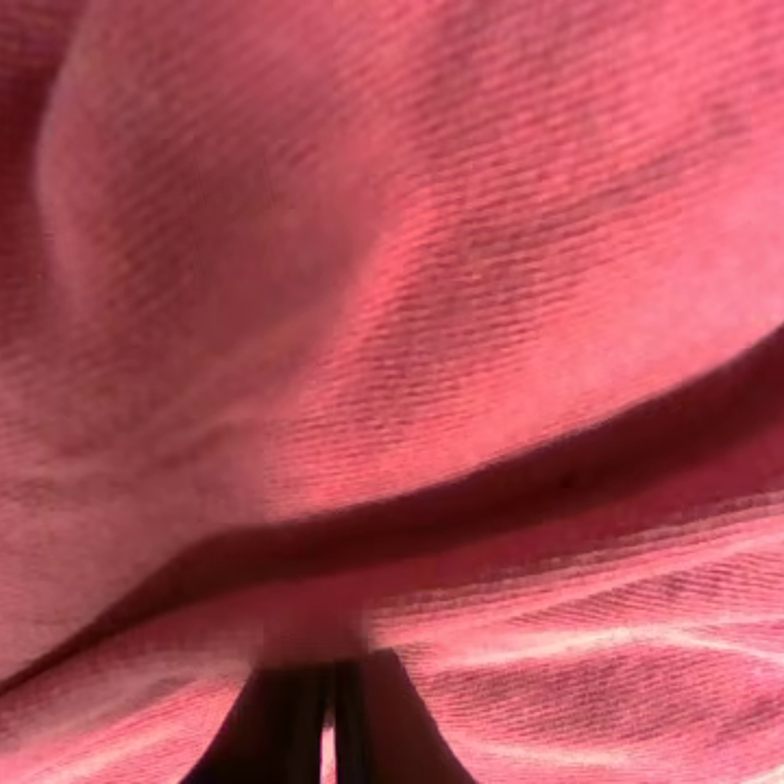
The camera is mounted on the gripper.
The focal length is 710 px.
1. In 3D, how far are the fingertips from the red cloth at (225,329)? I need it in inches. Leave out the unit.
1.9
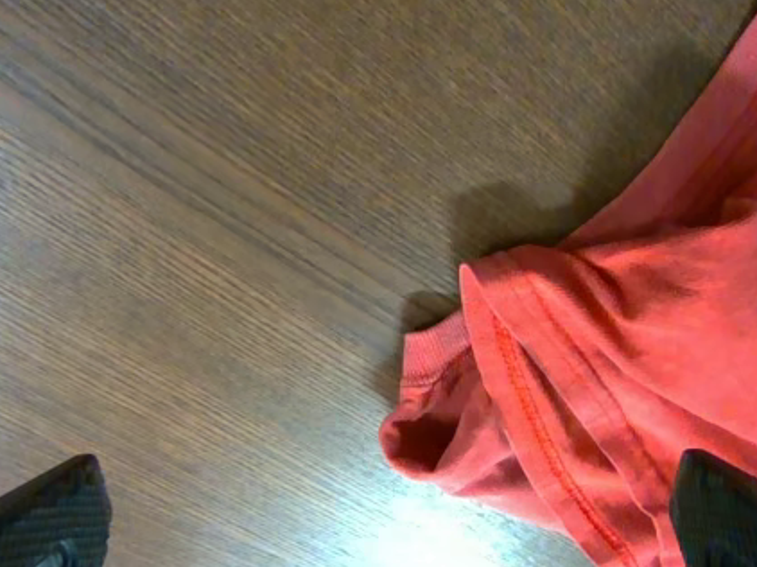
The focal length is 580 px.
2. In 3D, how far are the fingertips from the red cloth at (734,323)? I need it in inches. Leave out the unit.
5.8
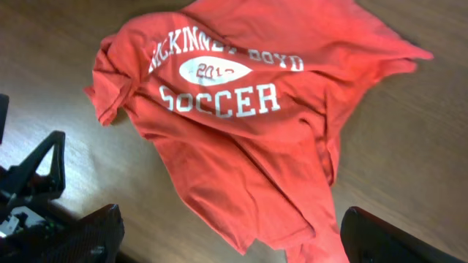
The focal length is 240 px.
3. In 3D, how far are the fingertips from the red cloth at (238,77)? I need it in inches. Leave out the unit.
14.5
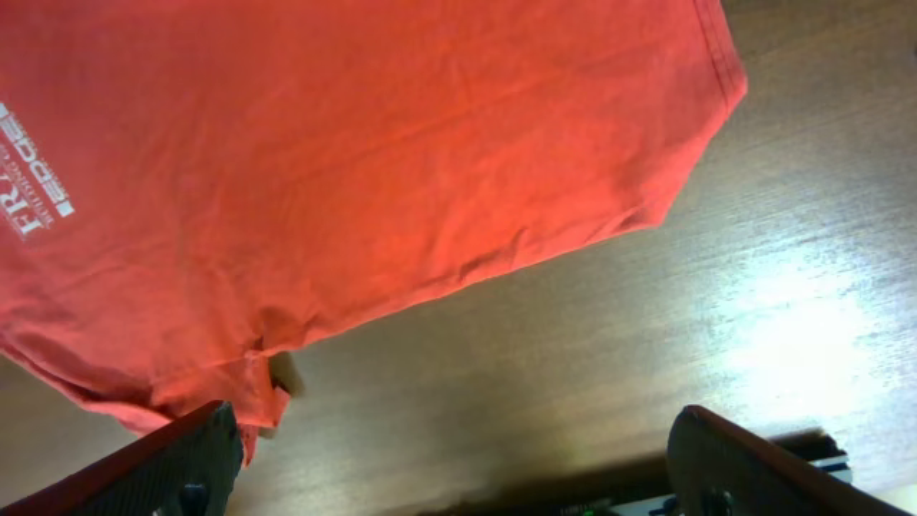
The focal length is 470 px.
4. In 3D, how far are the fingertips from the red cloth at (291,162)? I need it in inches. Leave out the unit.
12.3
